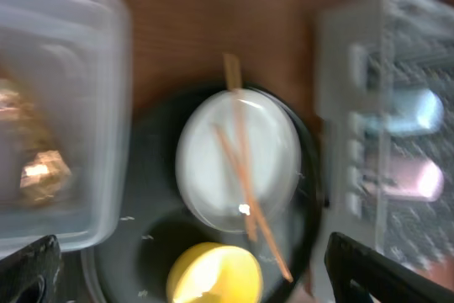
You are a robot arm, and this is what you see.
Q: I need to line up with the pale round plate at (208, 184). How far sideways in centimetres?
A: right 1.8
Q: Is the yellow bowl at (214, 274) located on the left relative to the gripper in this image? Write 1 for yes and 0 for no.
A: 0
